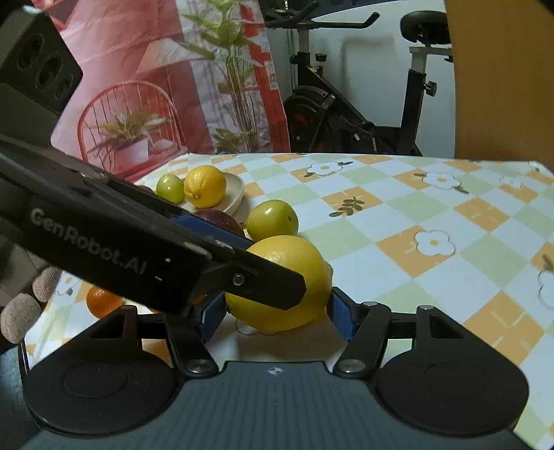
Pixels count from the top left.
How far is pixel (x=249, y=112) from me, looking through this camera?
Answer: Approximately 105 centimetres.
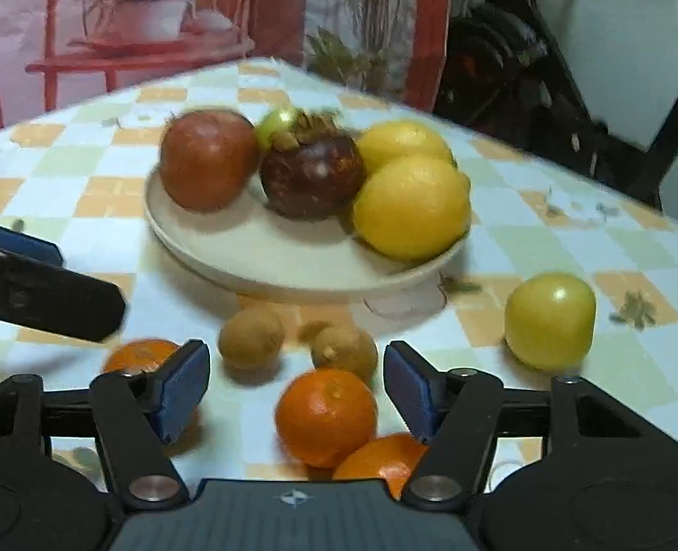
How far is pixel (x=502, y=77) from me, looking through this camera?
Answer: Approximately 103 centimetres.
